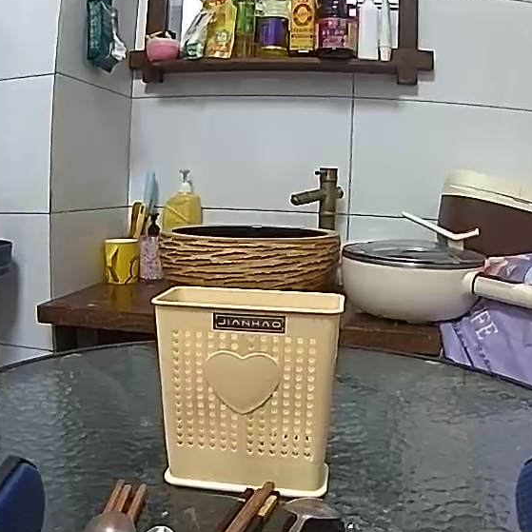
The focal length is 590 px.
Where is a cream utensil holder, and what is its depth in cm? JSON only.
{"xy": [247, 363], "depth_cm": 43.4}
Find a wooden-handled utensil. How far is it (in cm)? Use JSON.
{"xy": [305, 508], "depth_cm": 43.1}
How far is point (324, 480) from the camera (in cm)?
46.0
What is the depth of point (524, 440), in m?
0.562
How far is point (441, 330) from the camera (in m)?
1.032
